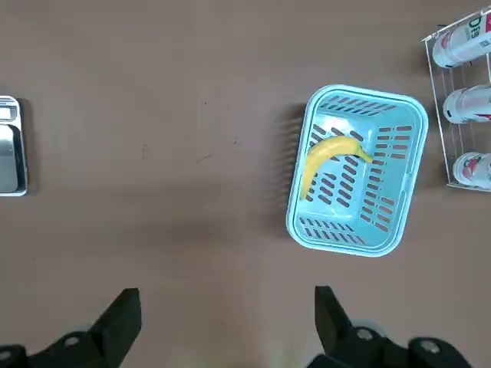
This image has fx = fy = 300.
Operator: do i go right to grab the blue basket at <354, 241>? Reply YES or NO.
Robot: YES
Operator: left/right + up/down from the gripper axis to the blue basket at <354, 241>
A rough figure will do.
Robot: right: 0.21m / down: 0.09m
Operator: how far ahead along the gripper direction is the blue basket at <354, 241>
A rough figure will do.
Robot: roughly 0.38m
